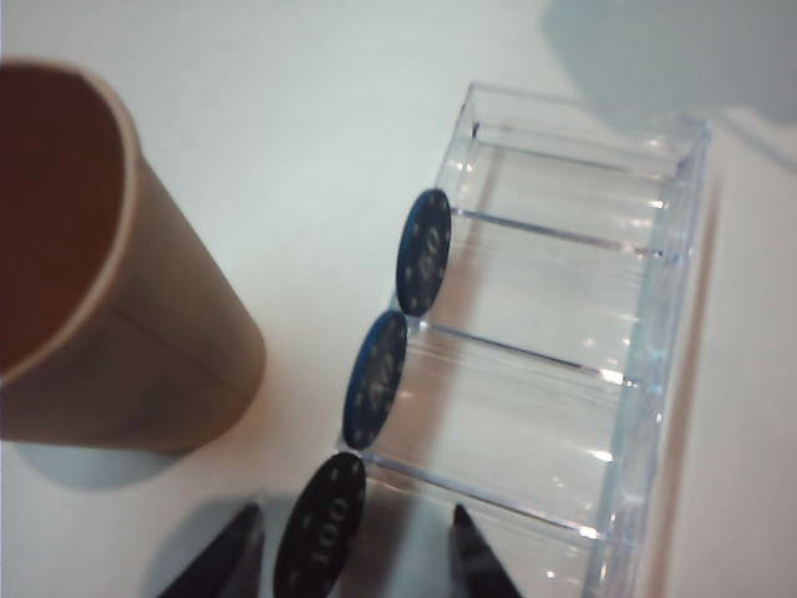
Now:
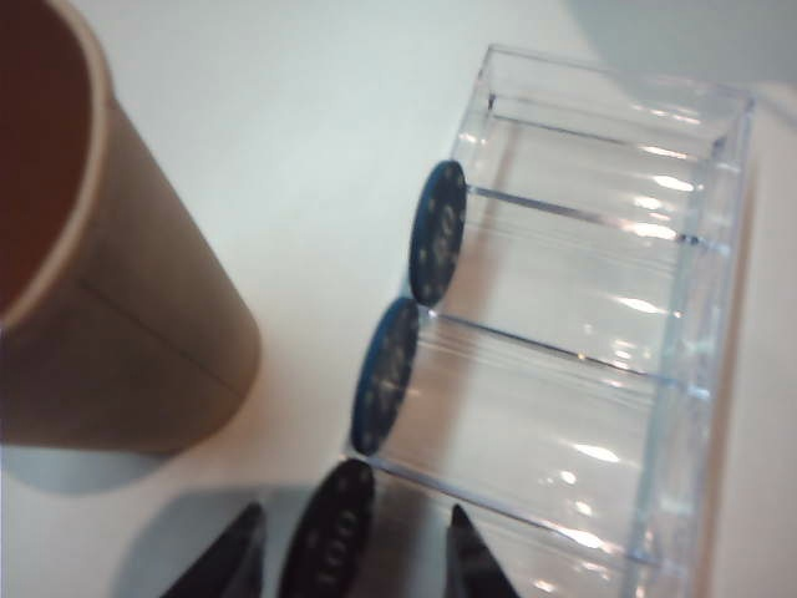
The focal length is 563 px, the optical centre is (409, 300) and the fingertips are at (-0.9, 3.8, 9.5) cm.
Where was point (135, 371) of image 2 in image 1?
[153, 380]
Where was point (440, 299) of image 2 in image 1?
[427, 310]
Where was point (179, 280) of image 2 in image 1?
[194, 302]
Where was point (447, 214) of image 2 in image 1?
[432, 236]
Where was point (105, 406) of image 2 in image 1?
[126, 410]
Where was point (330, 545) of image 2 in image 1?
[324, 527]
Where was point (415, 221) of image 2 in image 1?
[401, 243]
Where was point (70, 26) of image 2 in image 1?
[104, 100]
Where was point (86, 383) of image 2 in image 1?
[112, 391]
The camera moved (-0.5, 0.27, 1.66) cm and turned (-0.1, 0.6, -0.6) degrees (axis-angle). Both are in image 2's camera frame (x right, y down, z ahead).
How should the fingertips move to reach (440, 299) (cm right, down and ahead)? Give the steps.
In image 1: (427, 310)
Lens distortion: small
With the camera's turn undone = (427, 310) rotated by (0.1, -0.6, 0.6) degrees = (421, 309)
Shift in x = 421 - 440 = -19 px
Pixels from centre = 421 - 409 = 12 px
Depth = (focal length * move right - pixels from centre * move ahead) / shift = (563 * (-0.5) - 12 * 1.66) / (-19) = (-281.5 - 19.92) / (-19) = -301.42 / (-19) = 15.9 cm
Right of the camera = (x - centre x) * depth / focal length = (440 - 409) * 15.9 / 563 = 0.9 cm
Down from the camera = (y - centre y) * depth / focal length = (299 - 300) * 15.9 / 563 = 0.0 cm
From the fingertips = (right, down, depth) - fingertips = (0.9, 0.0, 15.9) - (-0.9, 3.8, 9.5) = (1.8, -3.8, 6.4) cm
Is that point where the fingertips would close? no
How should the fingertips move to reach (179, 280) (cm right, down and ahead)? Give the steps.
In image 1: (194, 302)
Lens distortion: small, but the parallax is too slight for a reliable depth
Estimated depth ~ 10.5 cm
Right of the camera = (x - centre x) * depth / focal length = (179 - 409) * 10.5 / 563 = -4.3 cm
Down from the camera = (y - centre y) * depth / focal length = (280 - 300) * 10.5 / 563 = -0.4 cm
From the fingertips = (right, down, depth) - fingertips = (-4.3, -0.4, 10.5) - (-0.9, 3.8, 9.5) = (-3.4, -4.2, 1.0) cm
Is that point where the fingertips would close? no
